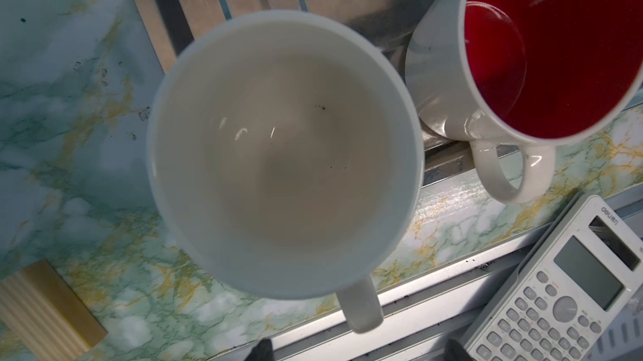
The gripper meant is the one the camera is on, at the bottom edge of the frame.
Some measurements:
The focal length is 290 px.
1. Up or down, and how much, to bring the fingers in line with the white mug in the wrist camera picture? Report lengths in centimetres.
2.9 centimeters up.
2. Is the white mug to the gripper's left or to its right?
Left.
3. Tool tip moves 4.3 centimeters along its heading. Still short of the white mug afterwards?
Yes.
